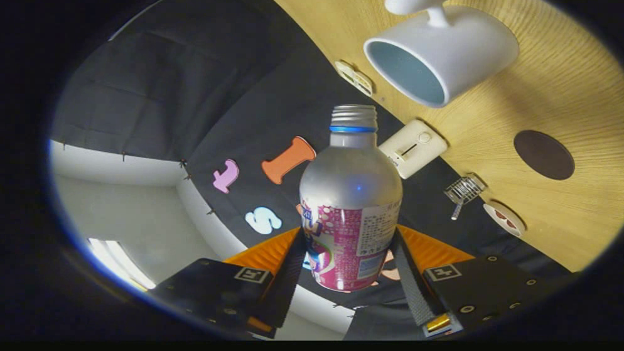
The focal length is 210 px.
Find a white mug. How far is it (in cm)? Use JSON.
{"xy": [435, 55], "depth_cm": 8.2}
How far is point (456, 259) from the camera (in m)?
0.09
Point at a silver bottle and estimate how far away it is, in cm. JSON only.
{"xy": [351, 190], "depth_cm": 10.1}
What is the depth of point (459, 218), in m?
0.81
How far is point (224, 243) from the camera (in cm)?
128.0
